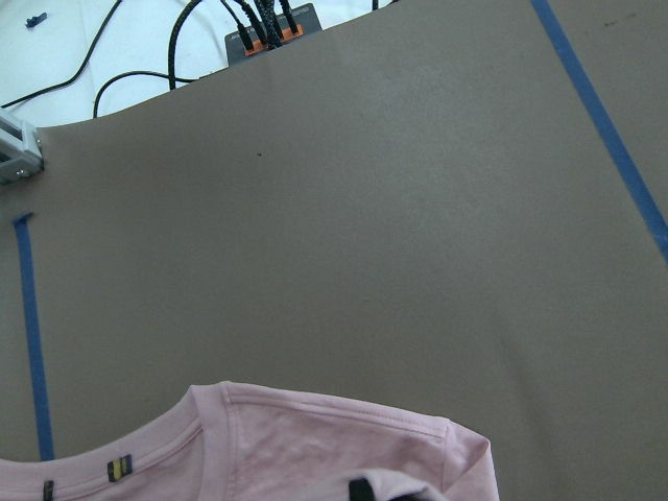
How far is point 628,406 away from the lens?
25.8cm

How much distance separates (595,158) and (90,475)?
0.368 metres

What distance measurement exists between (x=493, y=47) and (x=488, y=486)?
275 millimetres

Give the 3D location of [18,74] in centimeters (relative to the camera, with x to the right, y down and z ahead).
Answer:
(-35.7, -19.6, 54.0)

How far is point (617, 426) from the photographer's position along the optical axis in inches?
10.11

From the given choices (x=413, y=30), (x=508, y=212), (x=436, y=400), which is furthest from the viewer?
(x=413, y=30)

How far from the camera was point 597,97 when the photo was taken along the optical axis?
307 mm

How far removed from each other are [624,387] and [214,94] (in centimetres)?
32.6

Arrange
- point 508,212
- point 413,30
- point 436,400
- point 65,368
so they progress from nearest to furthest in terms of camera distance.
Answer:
1. point 436,400
2. point 508,212
3. point 65,368
4. point 413,30

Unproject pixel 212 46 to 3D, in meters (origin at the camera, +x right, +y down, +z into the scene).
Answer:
(-0.126, -0.207, 0.493)

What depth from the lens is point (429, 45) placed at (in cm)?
33.8

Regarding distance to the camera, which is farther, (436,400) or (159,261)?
(159,261)

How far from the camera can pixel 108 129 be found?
36.5 cm

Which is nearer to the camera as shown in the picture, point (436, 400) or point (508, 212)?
point (436, 400)

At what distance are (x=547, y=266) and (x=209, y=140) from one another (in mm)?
242

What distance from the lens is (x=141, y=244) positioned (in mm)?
335

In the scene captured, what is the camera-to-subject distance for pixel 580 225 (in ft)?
0.944

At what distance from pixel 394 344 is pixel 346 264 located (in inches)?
2.28

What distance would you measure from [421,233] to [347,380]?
3.98 inches

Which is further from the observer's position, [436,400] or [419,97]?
[419,97]

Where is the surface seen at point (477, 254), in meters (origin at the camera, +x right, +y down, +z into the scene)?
(0.087, 0.003, 0.294)

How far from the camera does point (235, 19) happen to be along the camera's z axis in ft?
1.474

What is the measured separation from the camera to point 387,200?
0.313 m
